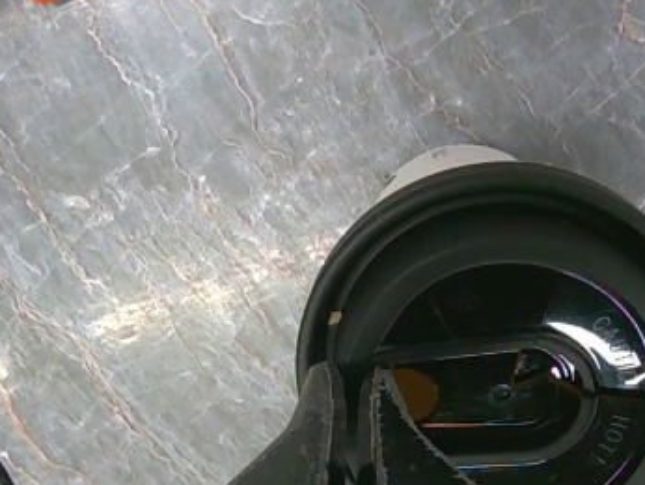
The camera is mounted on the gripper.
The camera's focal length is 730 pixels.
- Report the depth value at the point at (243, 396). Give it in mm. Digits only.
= 295
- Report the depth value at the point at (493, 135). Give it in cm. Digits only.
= 25.5
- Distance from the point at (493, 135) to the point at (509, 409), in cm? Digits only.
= 12.9
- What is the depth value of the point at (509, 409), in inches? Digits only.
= 5.9
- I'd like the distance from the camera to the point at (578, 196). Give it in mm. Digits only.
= 145
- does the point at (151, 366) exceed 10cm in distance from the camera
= Yes.
